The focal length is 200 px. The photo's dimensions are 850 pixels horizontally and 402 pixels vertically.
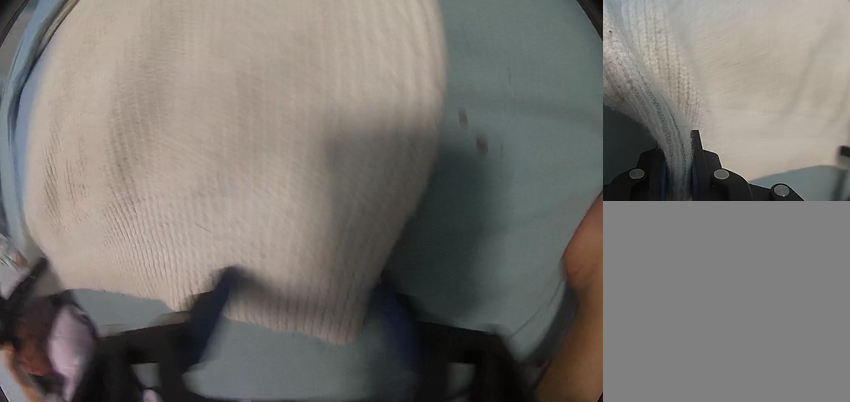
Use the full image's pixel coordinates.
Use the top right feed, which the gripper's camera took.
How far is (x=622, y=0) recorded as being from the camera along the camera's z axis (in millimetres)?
109

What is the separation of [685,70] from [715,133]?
0.194 ft

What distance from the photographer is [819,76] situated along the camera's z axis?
226 mm

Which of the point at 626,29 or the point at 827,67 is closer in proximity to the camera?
the point at 626,29

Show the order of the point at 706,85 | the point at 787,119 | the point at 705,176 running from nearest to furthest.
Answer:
1. the point at 705,176
2. the point at 706,85
3. the point at 787,119

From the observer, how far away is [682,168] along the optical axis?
0.09m

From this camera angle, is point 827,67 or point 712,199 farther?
point 827,67

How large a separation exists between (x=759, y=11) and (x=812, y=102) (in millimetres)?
128

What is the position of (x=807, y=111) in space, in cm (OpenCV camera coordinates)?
(10.1, 1.5, 22.7)

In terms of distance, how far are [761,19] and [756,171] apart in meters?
0.15

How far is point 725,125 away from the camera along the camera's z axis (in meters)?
0.17

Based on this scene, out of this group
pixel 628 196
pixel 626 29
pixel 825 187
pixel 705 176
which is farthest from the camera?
pixel 825 187

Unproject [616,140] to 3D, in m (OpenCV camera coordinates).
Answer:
(-0.080, 0.032, 0.128)

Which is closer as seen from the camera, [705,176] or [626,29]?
[705,176]

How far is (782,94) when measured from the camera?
0.644ft

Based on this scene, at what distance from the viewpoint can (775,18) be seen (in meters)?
0.18

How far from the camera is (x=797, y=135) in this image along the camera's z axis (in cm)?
22.7

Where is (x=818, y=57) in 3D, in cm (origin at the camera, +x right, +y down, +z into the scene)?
(11.6, -4.8, 22.0)

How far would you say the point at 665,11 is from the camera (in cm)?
12.6

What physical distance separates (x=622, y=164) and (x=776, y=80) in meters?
0.16

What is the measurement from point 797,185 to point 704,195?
0.776 ft

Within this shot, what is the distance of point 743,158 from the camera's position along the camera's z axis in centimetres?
18.8

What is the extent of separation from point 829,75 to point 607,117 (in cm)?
25.7
